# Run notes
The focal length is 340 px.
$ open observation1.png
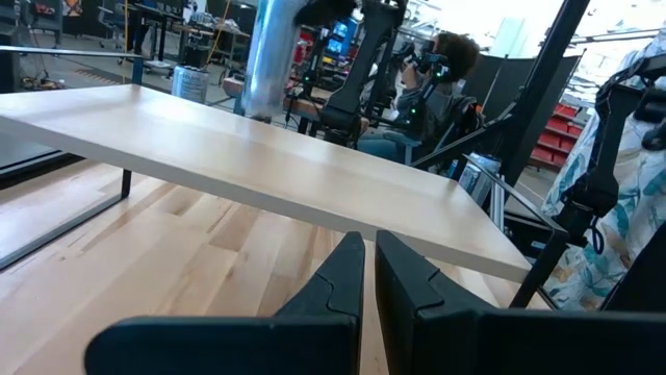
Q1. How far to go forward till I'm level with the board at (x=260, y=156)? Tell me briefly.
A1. That'd be 18.5 centimeters.

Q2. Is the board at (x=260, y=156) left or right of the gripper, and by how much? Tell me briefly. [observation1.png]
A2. Something like 7.5 centimeters to the left.

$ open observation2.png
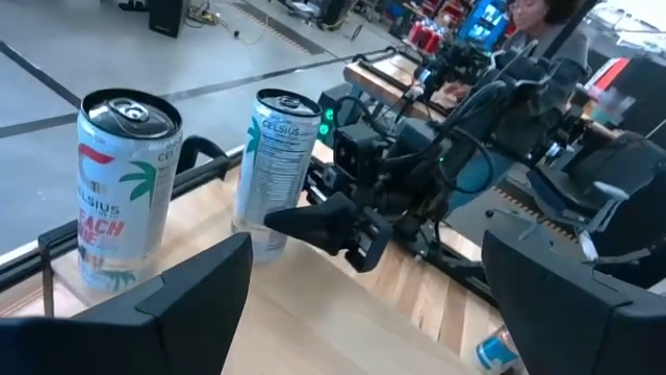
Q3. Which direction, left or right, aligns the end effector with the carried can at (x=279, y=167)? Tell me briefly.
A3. I'm going with left.

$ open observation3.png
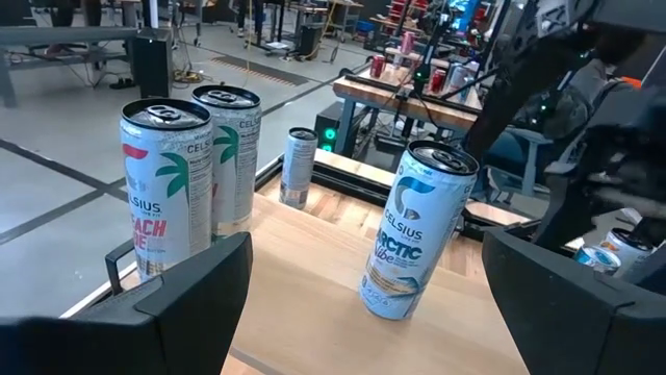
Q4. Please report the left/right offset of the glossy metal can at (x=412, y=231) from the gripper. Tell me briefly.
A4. About 4.7 centimeters to the right.

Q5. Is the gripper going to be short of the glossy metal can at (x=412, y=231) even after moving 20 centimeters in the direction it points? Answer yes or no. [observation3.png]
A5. no

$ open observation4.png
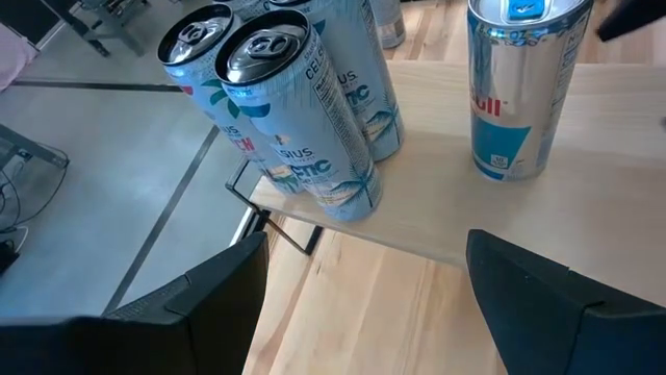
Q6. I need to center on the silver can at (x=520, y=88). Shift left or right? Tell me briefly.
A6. I'd say right.

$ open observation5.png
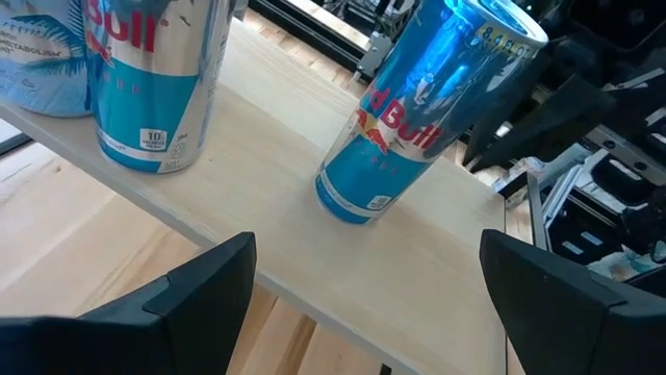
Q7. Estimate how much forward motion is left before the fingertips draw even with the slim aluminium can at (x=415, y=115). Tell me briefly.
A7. Approximately 5.8 centimeters.

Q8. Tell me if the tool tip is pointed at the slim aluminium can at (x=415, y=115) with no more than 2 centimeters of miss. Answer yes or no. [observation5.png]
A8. no

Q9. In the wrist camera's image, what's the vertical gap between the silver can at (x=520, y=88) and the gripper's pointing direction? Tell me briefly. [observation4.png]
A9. Go 4.6 centimeters up.

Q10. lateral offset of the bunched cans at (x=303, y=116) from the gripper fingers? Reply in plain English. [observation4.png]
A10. Roughly 2.7 centimeters to the left for the bunched cans at (x=303, y=116).

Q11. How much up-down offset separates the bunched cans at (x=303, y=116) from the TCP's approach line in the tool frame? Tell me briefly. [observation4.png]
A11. 3.2 centimeters up relative to the gripper axis.

